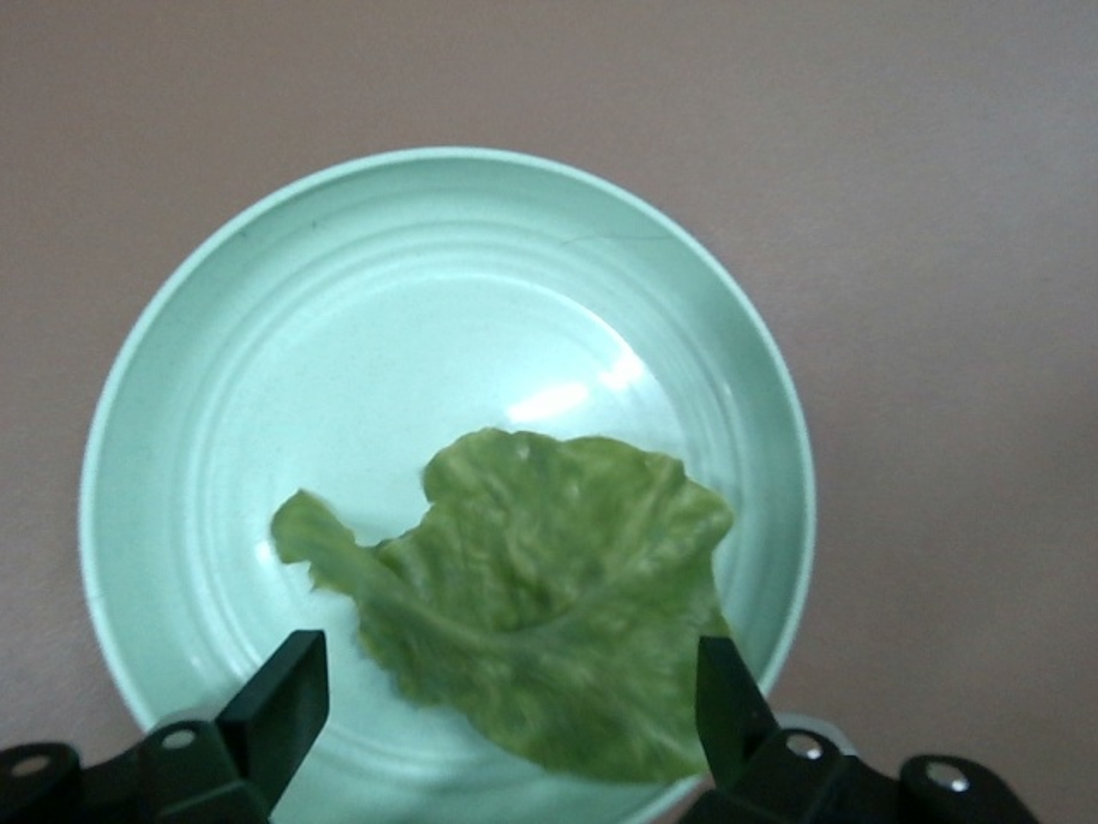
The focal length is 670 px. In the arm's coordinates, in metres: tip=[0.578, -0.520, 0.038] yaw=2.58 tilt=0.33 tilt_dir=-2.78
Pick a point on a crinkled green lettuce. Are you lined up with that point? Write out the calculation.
Crinkled green lettuce: at (549, 586)
Going straight down, the gripper lands at: (505, 660)
Gap right in the image ≈ 0.013 m
Gap up in the image ≈ 0.019 m
Image right, in the arm's axes = (cos(yaw), sin(yaw)) = (cos(2.58), sin(2.58)) = (-0.846, 0.533)
Image up, in the arm's axes = (-sin(yaw), cos(yaw)) = (-0.533, -0.846)
Move = gap right · image right + gap up · image up = 0.013 · (-0.846, 0.533) + 0.019 · (-0.533, -0.846) = (-0.021, -0.009) m
Target = tip + move = (0.578, -0.520) + (-0.021, -0.009) = (0.557, -0.529) m
Length of the move = √((-0.021)² + (-0.009)²) = 0.023 m
Lined up (within 0.02 m)? 0.023 ≥ 0.02, so no
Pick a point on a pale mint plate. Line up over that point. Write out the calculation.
Pale mint plate: at (343, 344)
Going straight down, the gripper lands at: (505, 660)
Gap right in the image ≈ -0.047 m
Gap up in the image ≈ 0.091 m
Image right, in the arm's axes = (cos(yaw), sin(yaw)) = (cos(2.58), sin(2.58)) = (-0.846, 0.533)
Image up, in the arm's axes = (-sin(yaw), cos(yaw)) = (-0.533, -0.846)
Move = gap right · image right + gap up · image up = -0.047 · (-0.846, 0.533) + 0.091 · (-0.533, -0.846) = (-0.009, -0.102) m
Target = tip + move = (0.578, -0.520) + (-0.009, -0.102) = (0.569, -0.622) m
Length of the move = √((-0.009)² + (-0.102)²) = 0.102 m
Lined up already (within 0.02 m)? 0.102 ≥ 0.02, so no
